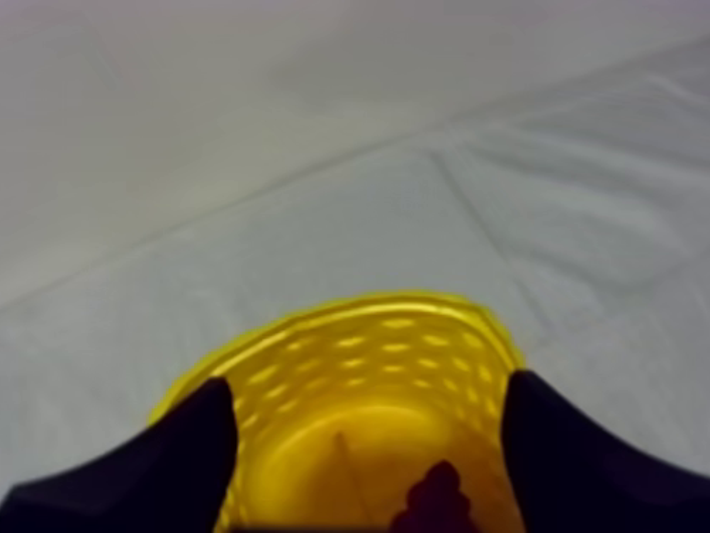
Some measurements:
1. Need to know how much deeper the surface at (218, 333) is than the yellow lattice basket at pixel (325, 355).
9.1 cm.
2. Work out which of the surface at (313, 407) and the surface at (590, 150) is closer to the camera.
The surface at (313, 407).
3. The surface at (546, 51) farther than the surface at (63, 129) by?
10.3 cm.
